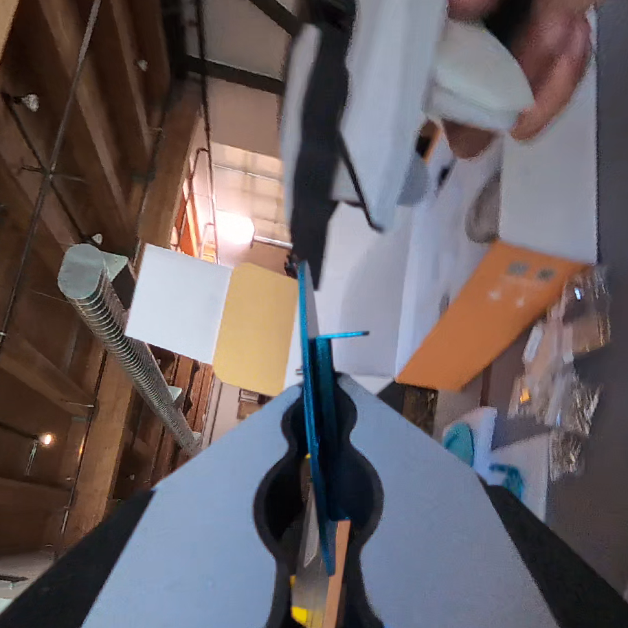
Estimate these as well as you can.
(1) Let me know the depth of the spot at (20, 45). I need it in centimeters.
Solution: Around 510 cm
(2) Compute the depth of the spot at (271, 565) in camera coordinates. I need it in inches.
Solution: Around 3 in
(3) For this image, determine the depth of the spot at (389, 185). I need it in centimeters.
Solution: Around 16 cm
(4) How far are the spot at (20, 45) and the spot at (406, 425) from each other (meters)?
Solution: Around 5.88 m
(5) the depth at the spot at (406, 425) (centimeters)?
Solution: Around 11 cm
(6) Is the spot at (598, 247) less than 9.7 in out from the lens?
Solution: No
